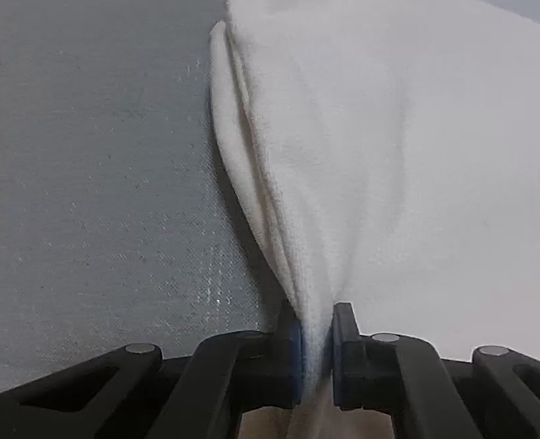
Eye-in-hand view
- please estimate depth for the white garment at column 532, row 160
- It's 186 mm away.
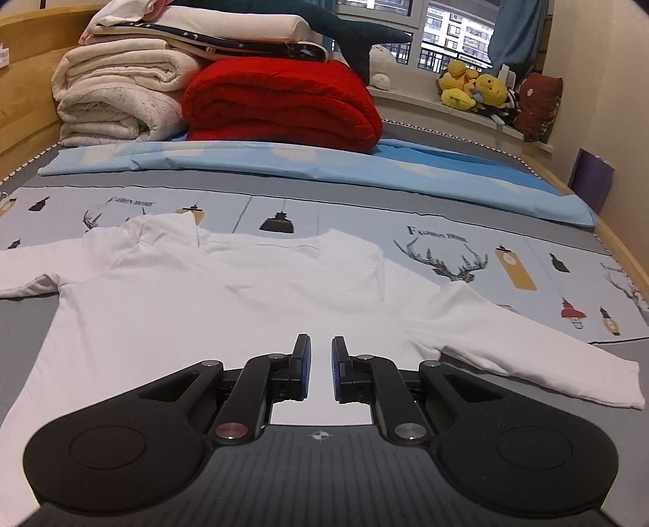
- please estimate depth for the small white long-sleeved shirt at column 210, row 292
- It's 368 mm away.
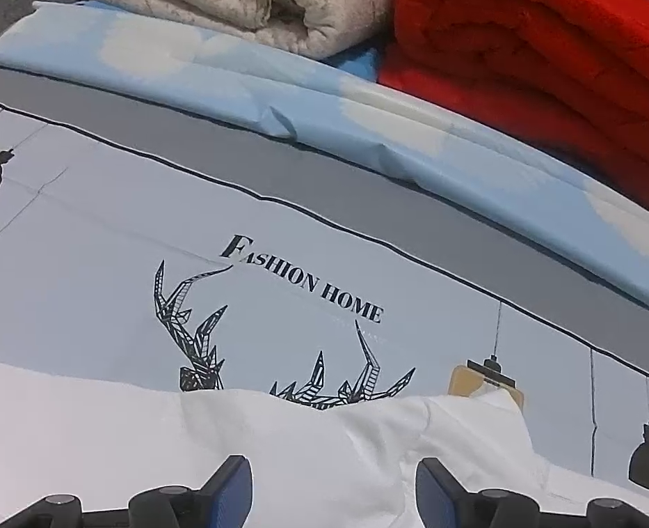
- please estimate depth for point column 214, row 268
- It's 364 mm away.
